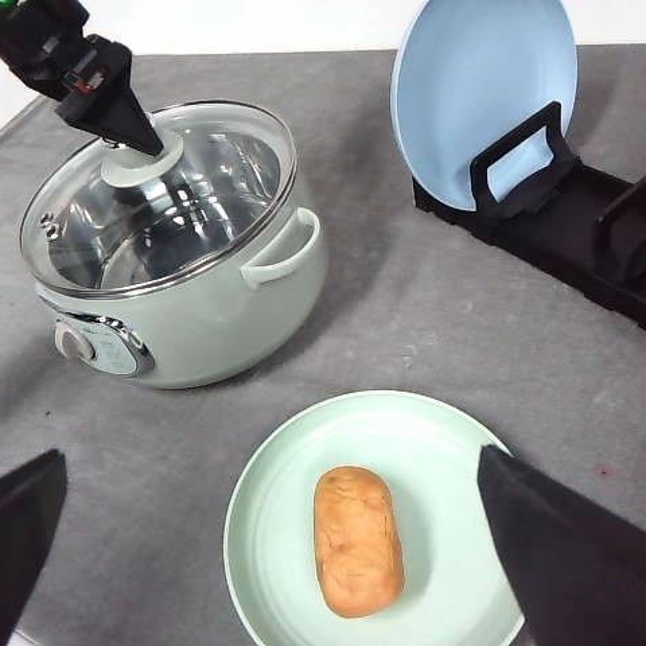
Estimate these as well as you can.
Prompt: Planning a pinch grasp: is the orange-brown potato narrower than the 0.032 metres finger gap?
Response: no

Prompt: What would a ruler say the orange-brown potato is, lengthwise?
Response: 0.087 metres

Prompt: which is nearer, the black dish rack or the blue plate at (481,63)
Response: the black dish rack

